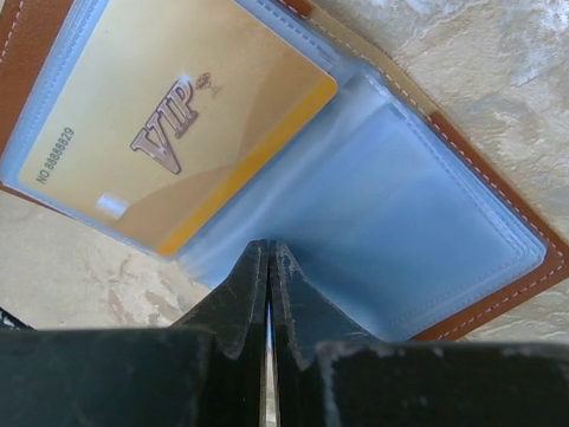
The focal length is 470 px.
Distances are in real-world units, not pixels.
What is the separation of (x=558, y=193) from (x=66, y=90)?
5.11 inches

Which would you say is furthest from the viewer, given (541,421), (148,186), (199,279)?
(199,279)

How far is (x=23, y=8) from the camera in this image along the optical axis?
112 millimetres

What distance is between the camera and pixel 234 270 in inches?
4.55

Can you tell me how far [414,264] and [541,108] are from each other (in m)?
0.051

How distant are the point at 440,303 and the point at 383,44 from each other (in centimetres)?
7.4

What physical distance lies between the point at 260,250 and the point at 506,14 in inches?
3.37

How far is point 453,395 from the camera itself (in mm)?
32

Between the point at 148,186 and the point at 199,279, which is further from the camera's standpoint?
the point at 199,279

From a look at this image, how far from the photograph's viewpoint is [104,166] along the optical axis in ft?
0.432

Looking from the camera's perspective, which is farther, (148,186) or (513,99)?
(148,186)

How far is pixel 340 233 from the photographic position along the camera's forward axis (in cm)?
13.6

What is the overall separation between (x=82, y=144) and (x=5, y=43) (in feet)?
0.105

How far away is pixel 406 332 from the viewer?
5.71 inches

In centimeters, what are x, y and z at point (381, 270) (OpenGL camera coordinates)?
(2.8, -1.6, -13.7)

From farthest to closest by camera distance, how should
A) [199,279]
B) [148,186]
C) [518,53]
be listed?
[199,279], [148,186], [518,53]

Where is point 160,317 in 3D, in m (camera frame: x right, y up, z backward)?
(-0.053, -0.044, -0.197)

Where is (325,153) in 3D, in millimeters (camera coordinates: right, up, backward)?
(11, 16, -126)

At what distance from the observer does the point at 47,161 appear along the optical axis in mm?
131

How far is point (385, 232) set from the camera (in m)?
0.131

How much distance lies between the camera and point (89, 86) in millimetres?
116

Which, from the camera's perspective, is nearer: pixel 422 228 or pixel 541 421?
pixel 541 421

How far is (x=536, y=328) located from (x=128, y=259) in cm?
14.7
